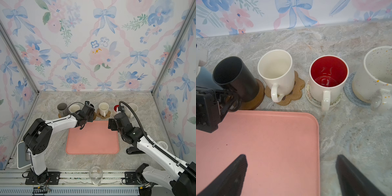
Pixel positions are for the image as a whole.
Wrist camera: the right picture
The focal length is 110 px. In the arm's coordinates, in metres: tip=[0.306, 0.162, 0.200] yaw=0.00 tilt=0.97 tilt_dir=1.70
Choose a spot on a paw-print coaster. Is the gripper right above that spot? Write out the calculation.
Paw-print coaster: at (295, 90)
Spot straight below the gripper: (303, 160)
Gap right in the picture ≈ -0.014 m
Gap up in the picture ≈ 0.175 m
Picture right, in the arm's axes = (cos(yaw), sin(yaw)) = (cos(0.00), sin(0.00)) = (1.000, 0.000)
Picture up, in the arm's axes = (-sin(yaw), cos(yaw)) = (0.000, 1.000)
Move = gap right × picture right + gap up × picture up = -0.014 × (1.000, 0.000) + 0.175 × (0.000, 1.000) = (-0.014, 0.175) m
Goal = tip + move = (0.306, 0.162) + (-0.014, 0.175) = (0.292, 0.337) m
Length of the move = √((-0.014)² + 0.175²) = 0.176 m
Lined up (within 0.02 m)? 0.176 ≥ 0.02, so no
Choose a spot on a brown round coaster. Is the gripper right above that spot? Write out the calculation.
Brown round coaster: at (258, 94)
Spot straight below the gripper: (303, 160)
Gap right in the picture ≈ -0.129 m
Gap up in the picture ≈ 0.167 m
Picture right, in the arm's axes = (cos(yaw), sin(yaw)) = (cos(0.00), sin(0.00)) = (1.000, 0.000)
Picture up, in the arm's axes = (-sin(yaw), cos(yaw)) = (0.000, 1.000)
Move = gap right × picture right + gap up × picture up = -0.129 × (1.000, 0.000) + 0.167 × (0.000, 1.000) = (-0.129, 0.167) m
Goal = tip + move = (0.306, 0.162) + (-0.129, 0.167) = (0.177, 0.329) m
Length of the move = √((-0.129)² + 0.167²) = 0.211 m
Lined up (within 0.02 m)? 0.211 ≥ 0.02, so no
